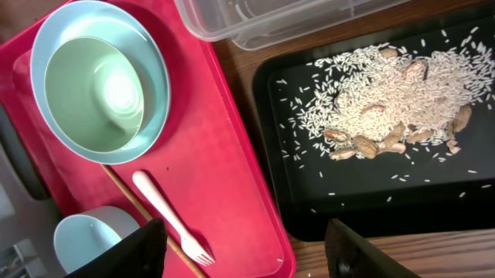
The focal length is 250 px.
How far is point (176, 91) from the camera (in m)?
0.288
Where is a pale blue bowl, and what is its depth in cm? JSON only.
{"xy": [85, 18], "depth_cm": 27.4}
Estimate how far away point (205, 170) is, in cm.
30.5
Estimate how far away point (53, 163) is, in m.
0.355
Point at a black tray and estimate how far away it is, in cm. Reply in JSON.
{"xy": [427, 208], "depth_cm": 25.6}
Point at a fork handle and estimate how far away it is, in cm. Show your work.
Location: (143, 182)
Edges: (135, 171), (182, 237)
Size in the image = sqrt((182 - 135)^2 + (237 - 171)^2) = 81 px
Real size ≈ 10.5 cm
Distance = focal length * real size / size in the image = 250 * 10.5 / 81 = 32.4 cm
